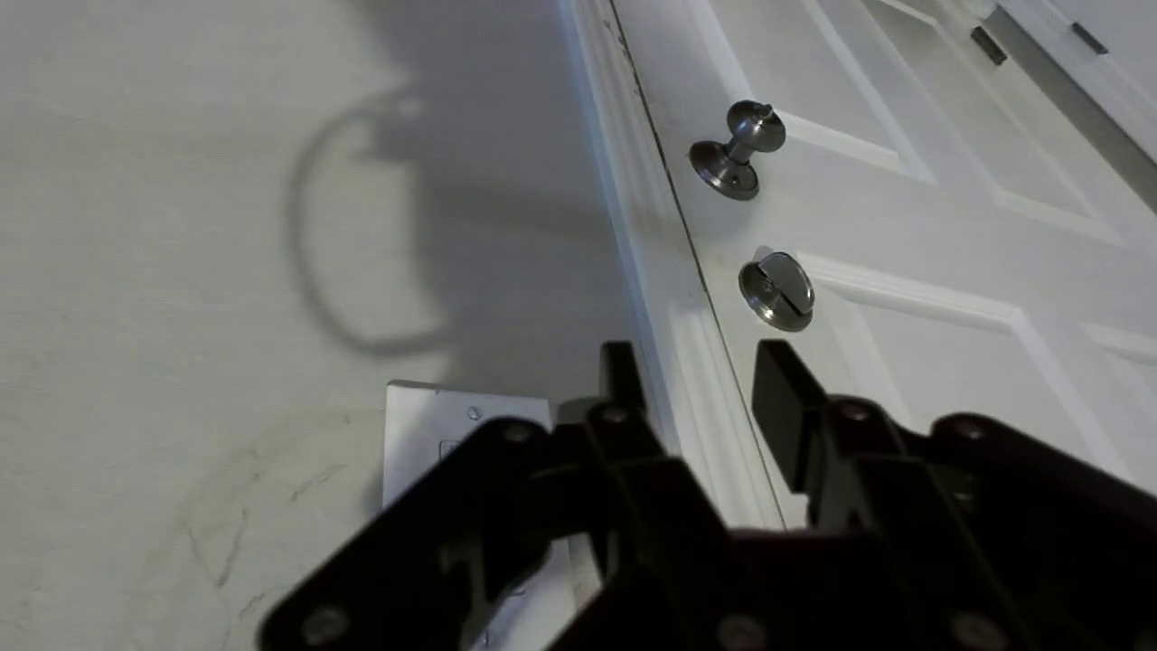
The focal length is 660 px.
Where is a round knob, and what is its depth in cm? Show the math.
Pixel: (757, 127)
Opposite edges: (726, 120), (785, 132)
Size in pixels = sqrt((785 - 726)^2 + (132 - 120)^2) = 60 px
Actual size: about 4.8 cm
Depth = focal length * actual size / size in pixels = 660 * 4.8 / 60 = 52.8 cm
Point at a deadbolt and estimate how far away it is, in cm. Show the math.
Pixel: (777, 290)
Opposite edges: (761, 259), (799, 330)
Size in pixels = sqrt((799 - 761)^2 + (330 - 259)^2) = 81 px
Actual size: about 5.8 cm
Depth = focal length * actual size / size in pixels = 660 * 5.8 / 81 = 47.3 cm
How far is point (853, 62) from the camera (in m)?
0.92
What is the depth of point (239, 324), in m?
0.29
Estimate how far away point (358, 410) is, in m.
0.29
